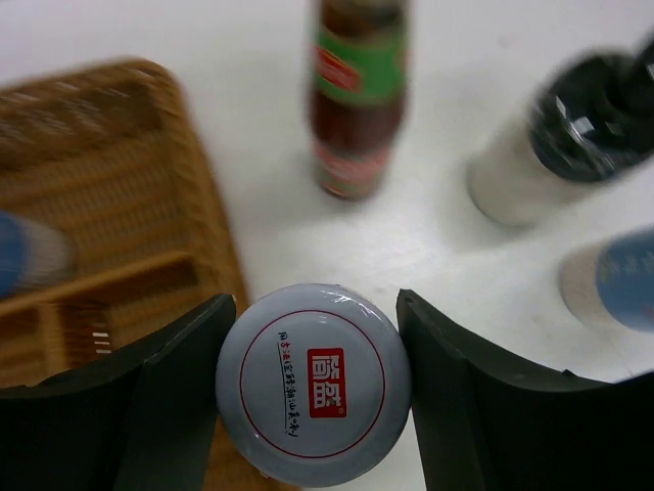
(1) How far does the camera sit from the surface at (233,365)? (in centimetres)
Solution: 12.1 centimetres
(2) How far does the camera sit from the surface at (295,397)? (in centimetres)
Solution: 12.0 centimetres
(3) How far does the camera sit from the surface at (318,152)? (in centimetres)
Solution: 22.0 centimetres
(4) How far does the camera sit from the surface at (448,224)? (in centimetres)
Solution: 28.3 centimetres
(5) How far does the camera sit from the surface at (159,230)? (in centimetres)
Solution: 27.7 centimetres
